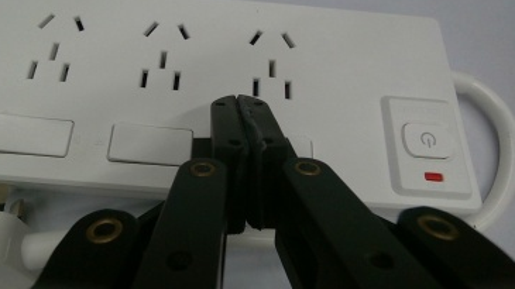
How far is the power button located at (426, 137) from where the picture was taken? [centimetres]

Its depth is about 11.2cm.

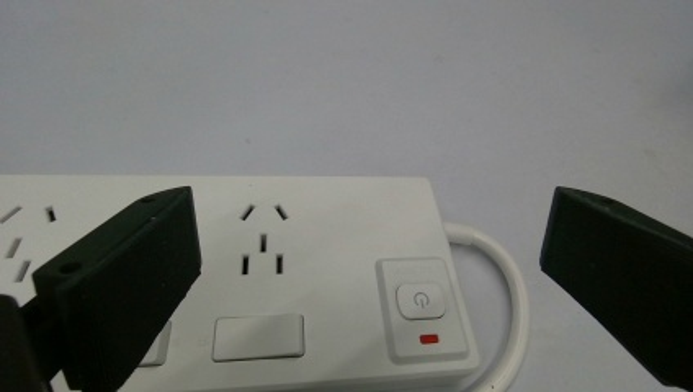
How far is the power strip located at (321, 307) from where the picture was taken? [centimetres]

Its depth is about 12.5cm.

